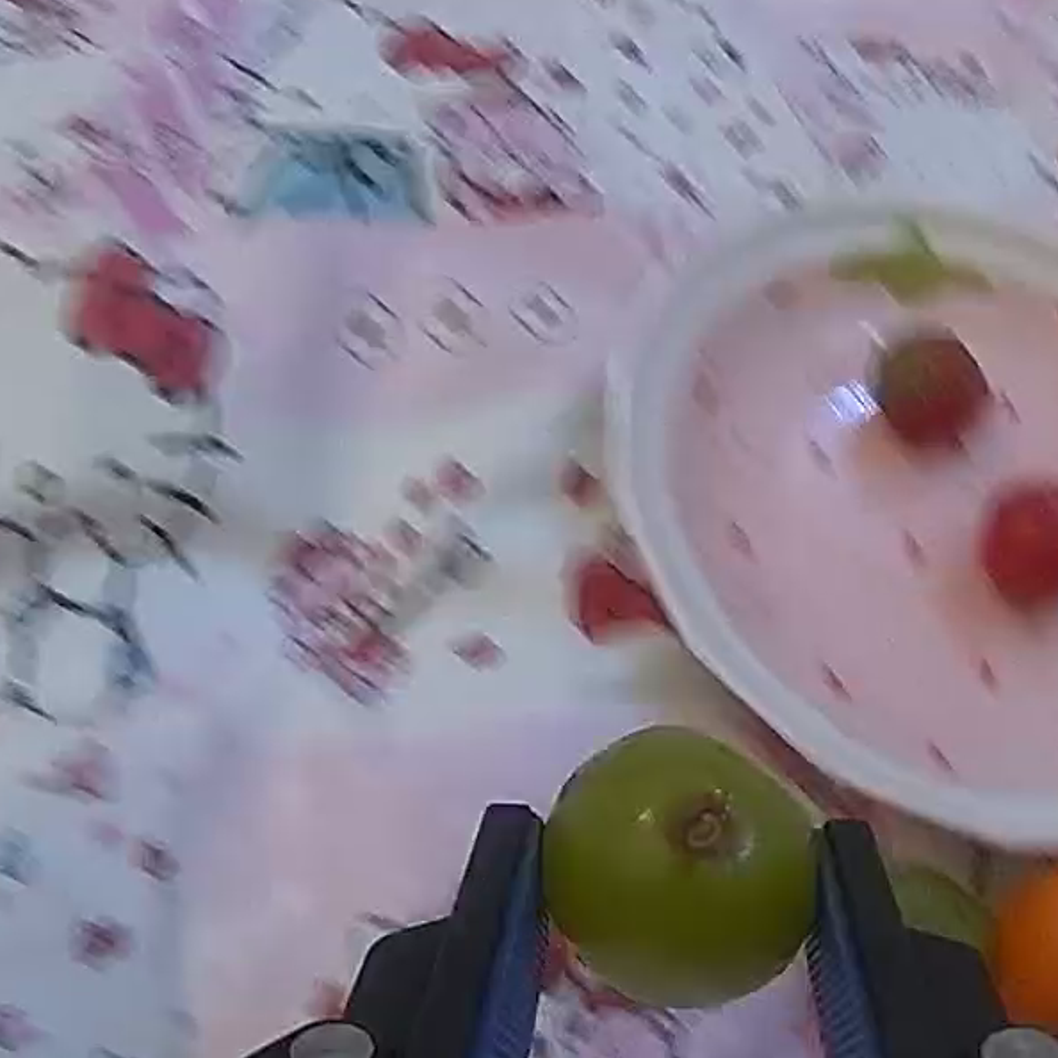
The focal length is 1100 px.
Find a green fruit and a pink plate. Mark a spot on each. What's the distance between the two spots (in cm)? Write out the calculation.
Green fruit: at (679, 859), depth ≈ 10.4 cm
Pink plate: at (818, 554), depth ≈ 27.0 cm
Gap in the image plane ≈ 4.7 cm
Depth gap = 27.0 − 10.4 = 16.6 cm
Straight-line distance = √(gap in the image plane² + depth gap²) = √(4.7² + 16.6²) = 17.3 cm
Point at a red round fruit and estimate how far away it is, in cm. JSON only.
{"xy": [1044, 545], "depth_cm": 25.8}
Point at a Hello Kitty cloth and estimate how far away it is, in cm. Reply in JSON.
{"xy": [75, 554], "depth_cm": 22.2}
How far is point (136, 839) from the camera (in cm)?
18.2
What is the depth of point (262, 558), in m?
0.239
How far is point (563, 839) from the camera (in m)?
0.108
